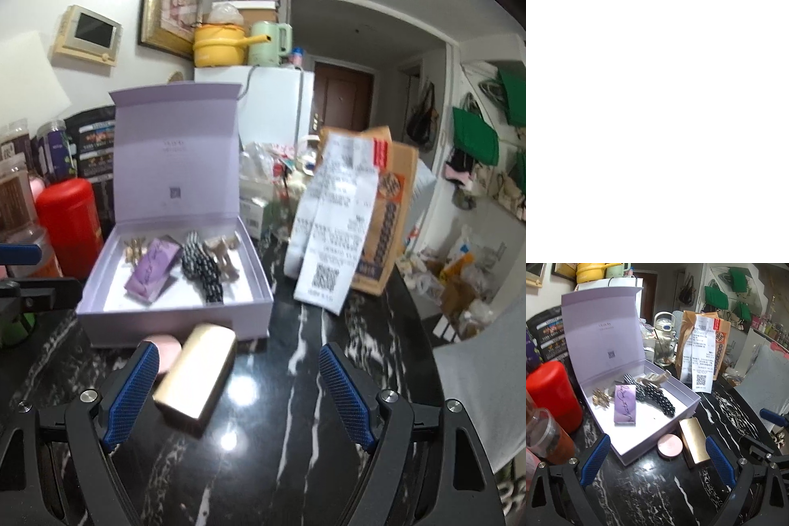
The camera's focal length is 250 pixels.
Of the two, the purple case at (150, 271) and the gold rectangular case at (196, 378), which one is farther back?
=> It's the purple case.
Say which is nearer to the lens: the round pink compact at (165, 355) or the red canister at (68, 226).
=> The round pink compact is the nearer one.
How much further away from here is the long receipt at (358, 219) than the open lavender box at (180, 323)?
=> About 2.7 inches further away.
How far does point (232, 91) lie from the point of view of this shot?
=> I'd say 14.1 inches.
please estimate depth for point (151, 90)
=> Around 12.2 inches.
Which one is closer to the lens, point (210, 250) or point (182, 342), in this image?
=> The closer one is point (182, 342).
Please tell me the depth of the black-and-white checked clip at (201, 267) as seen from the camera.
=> Its depth is about 13.3 inches.
